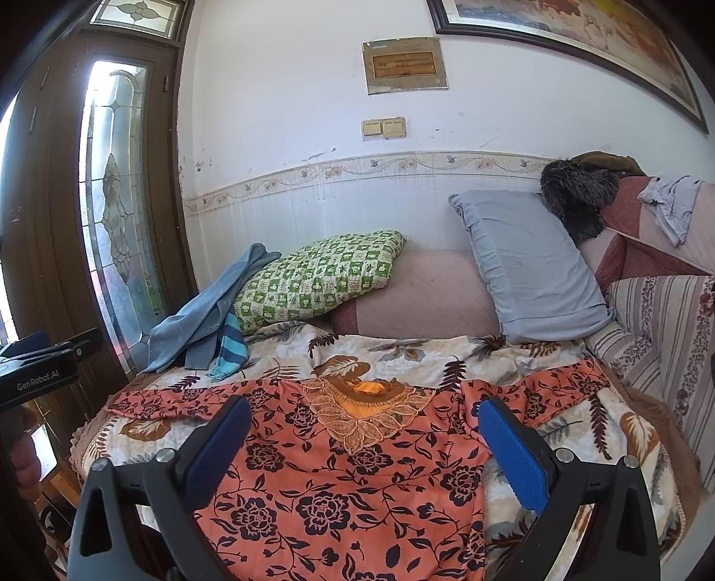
Distance of the grey pillow @ (x=532, y=268) from the lens, in centimeters? No need to be exact. Just the number.

65

Straight-line distance, the pink bolster @ (x=416, y=295) to the switch plate @ (x=384, y=128), in centimeters? No need to be exact. Just the number.

68

Can you tell if the embroidered neckline panel @ (x=367, y=414) is more than 36 centimetres away from the camera? Reply YES or NO.

YES

Work out how far the embroidered neckline panel @ (x=367, y=414) is from the spot at pixel (x=250, y=132). Answer in centimeters. No need to be exact. Just the number.

128

